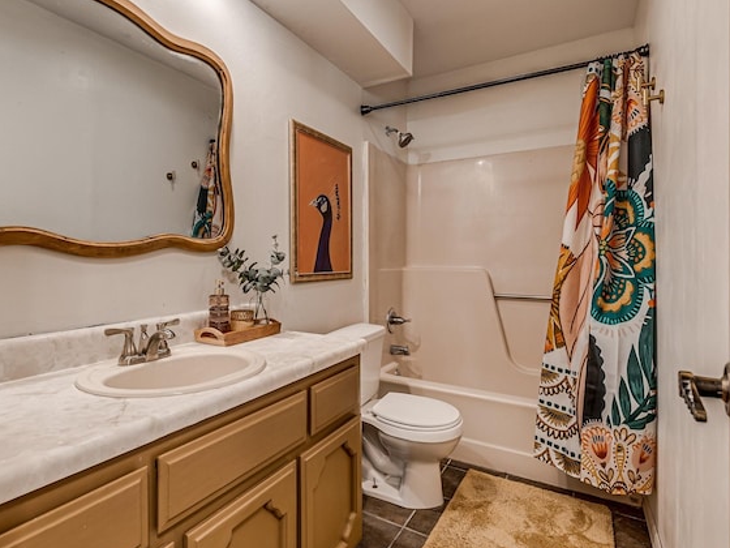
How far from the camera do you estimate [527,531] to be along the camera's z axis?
1765 mm

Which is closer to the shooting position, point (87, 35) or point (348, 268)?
point (87, 35)

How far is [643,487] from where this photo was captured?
1.70m

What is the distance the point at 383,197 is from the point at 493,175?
0.78 m

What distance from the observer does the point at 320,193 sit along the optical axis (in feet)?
7.00

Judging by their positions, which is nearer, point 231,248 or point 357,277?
point 231,248

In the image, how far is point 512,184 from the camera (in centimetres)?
274

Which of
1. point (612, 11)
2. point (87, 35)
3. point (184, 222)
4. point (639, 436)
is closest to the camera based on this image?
point (87, 35)

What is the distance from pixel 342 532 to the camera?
4.74 ft

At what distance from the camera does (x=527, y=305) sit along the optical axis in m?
2.71

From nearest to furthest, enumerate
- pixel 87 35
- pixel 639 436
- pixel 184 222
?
pixel 87 35 < pixel 184 222 < pixel 639 436

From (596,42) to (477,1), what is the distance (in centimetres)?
92

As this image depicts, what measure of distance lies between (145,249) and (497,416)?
2.03m

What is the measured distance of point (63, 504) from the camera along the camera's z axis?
64 cm

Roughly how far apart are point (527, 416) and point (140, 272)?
2.08 m

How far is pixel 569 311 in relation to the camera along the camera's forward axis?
6.56ft

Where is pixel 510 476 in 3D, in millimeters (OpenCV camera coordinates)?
(795, 1114, 2238)

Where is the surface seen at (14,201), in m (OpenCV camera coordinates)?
(-0.90, -0.19, 0.98)

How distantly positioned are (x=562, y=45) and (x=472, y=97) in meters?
0.61

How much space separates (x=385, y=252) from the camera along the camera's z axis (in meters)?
2.78

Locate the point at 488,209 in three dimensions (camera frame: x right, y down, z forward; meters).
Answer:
(0.86, -0.46, 2.83)

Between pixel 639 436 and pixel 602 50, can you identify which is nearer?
pixel 639 436

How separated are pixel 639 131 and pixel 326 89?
153 centimetres
